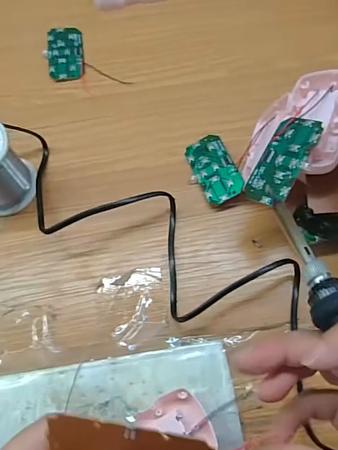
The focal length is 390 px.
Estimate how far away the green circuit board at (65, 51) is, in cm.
42.2
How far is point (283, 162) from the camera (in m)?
0.293
